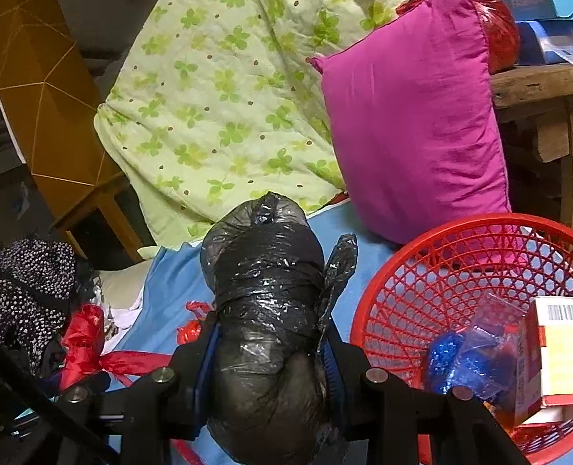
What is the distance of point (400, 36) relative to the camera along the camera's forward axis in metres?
0.288

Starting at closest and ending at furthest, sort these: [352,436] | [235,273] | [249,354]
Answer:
1. [352,436]
2. [249,354]
3. [235,273]

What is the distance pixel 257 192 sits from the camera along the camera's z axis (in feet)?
3.409

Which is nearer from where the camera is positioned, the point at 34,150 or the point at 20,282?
the point at 20,282

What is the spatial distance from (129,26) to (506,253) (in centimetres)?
423.3

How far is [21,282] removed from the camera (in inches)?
28.15

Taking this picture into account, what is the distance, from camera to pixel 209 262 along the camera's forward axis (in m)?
0.130

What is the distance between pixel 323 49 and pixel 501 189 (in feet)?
2.007

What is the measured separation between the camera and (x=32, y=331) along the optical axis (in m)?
0.589

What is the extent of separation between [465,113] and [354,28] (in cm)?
46.7

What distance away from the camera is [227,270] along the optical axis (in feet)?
0.370

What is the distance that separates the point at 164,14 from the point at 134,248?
1.059 m

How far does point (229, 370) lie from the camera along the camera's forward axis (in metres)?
0.082

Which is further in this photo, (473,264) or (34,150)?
(34,150)

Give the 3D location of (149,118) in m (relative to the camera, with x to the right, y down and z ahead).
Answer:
(-0.575, -0.494, 1.094)

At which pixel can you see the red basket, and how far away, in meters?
(405, 286), 0.272 meters

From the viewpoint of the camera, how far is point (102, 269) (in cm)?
124.3

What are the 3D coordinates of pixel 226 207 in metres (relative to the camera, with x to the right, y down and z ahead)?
(-0.214, -0.089, 1.035)
